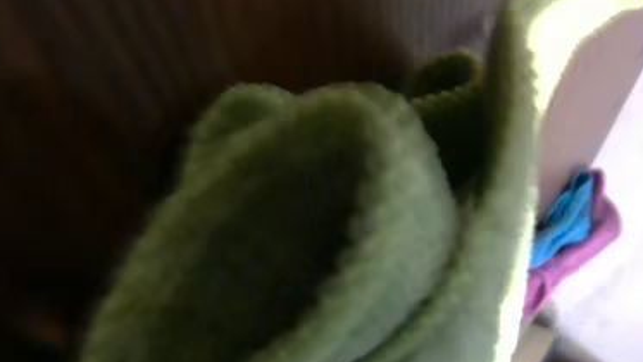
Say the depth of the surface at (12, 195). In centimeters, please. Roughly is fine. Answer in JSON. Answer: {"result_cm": 6}
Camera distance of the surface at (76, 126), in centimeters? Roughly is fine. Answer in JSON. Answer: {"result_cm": 6}
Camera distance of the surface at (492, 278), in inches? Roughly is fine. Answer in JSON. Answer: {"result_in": 3}
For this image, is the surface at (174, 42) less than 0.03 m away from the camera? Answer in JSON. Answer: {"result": false}
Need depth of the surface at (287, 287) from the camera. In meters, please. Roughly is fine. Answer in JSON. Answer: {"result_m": 0.07}
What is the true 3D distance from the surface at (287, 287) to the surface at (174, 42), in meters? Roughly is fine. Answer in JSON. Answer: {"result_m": 0.03}
